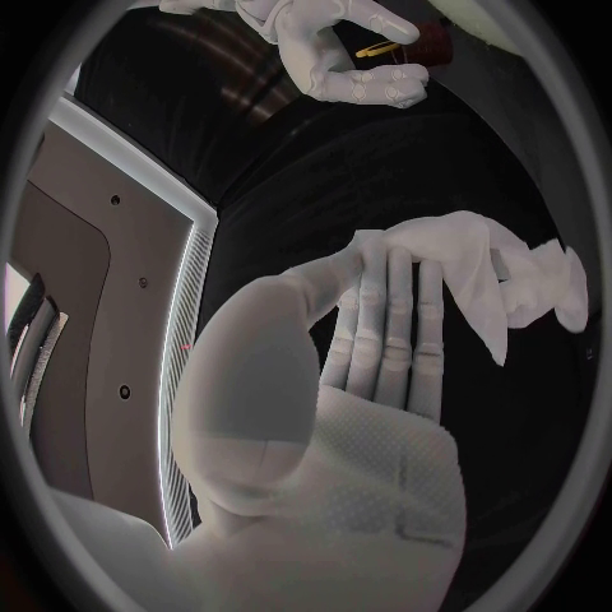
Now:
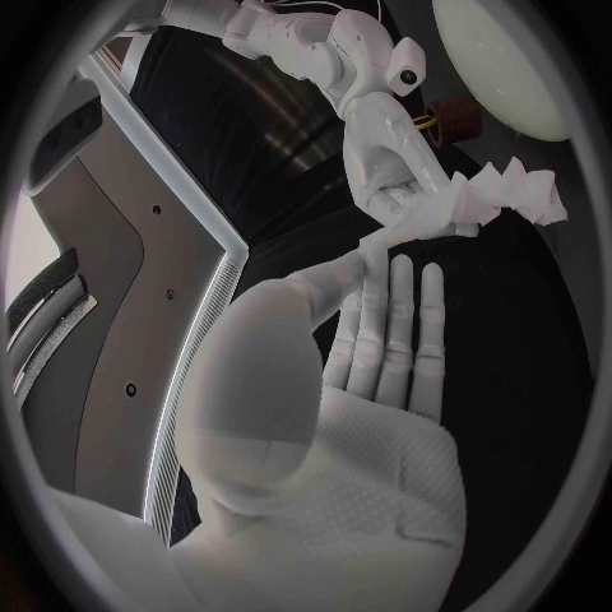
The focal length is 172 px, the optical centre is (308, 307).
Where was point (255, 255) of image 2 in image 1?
[224, 219]
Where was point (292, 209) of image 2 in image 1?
[257, 162]
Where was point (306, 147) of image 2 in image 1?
[266, 93]
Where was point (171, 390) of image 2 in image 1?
[162, 379]
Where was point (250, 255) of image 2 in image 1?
[219, 220]
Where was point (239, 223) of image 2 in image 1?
[203, 189]
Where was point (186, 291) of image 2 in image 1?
[159, 274]
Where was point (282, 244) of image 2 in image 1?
[250, 200]
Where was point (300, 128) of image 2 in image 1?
[257, 74]
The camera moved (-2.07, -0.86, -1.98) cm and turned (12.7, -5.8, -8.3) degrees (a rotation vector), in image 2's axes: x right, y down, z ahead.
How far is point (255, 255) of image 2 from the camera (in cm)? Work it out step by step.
Match in image 1: (224, 219)
Lens distortion: too large to triangulate
Depth by eye: about 148.6 cm
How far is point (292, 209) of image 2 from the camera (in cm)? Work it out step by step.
Match in image 1: (257, 162)
Lens distortion: too large to triangulate
Depth by eye: about 128.8 cm
